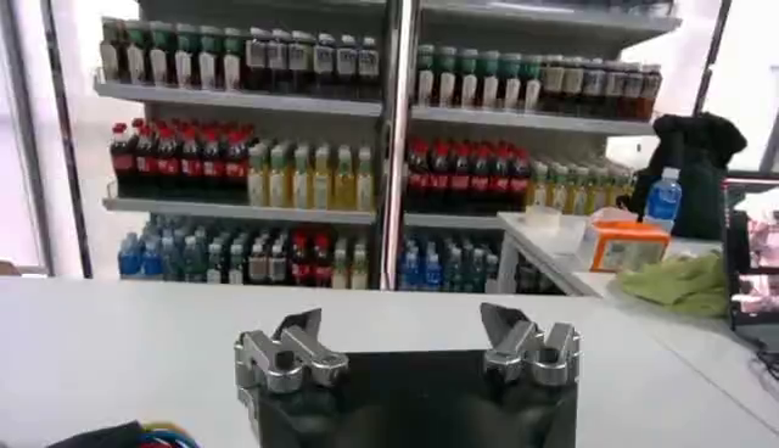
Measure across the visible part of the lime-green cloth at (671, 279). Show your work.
Physical span: about 9.2 cm
Endpoints: (669, 259), (675, 311)
Span in the image = sqrt((675 - 669)^2 + (311 - 259)^2) = 52 px
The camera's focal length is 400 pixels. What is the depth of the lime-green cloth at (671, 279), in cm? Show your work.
Depth = focal length * physical span / span in the image = 400 * 9.2 / 52 = 70.8 cm
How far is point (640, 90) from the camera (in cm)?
137.8
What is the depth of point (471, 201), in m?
1.430
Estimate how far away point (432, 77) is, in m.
1.334
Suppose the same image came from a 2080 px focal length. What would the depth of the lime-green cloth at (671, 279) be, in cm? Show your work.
Depth = focal length * physical span / span in the image = 2080 * 9.2 / 52 = 368.0 cm
